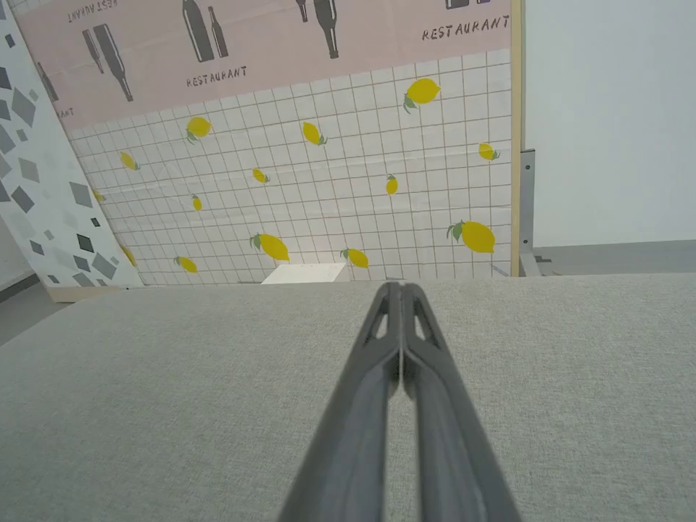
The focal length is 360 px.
(1) Estimate the camera's range to the point at (484, 167). Roughly is fine.
Solution: Approximately 80 centimetres
(2) Seen from the camera, which is farther off, the point at (502, 324) or the point at (488, 240)?
Solution: The point at (488, 240)
(3) What distance is the point at (33, 338) from the camera at? Roughly is fine.
Solution: Approximately 53 centimetres
(4) What's the camera depth reading for the point at (562, 477)? Roughly is fine.
Solution: Approximately 19 centimetres
